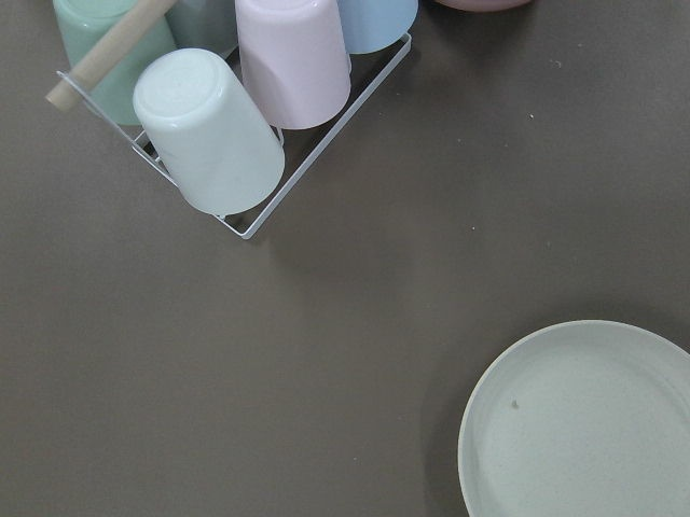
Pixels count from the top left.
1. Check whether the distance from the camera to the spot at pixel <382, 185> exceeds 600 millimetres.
No.
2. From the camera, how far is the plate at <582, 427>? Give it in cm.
37.0 centimetres.
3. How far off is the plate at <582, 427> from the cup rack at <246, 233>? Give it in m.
0.298 metres.
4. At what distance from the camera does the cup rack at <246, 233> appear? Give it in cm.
41.1 centimetres.
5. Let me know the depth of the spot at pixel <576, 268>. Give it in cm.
39.7 centimetres.
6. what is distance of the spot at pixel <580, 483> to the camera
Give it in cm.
36.3 centimetres.
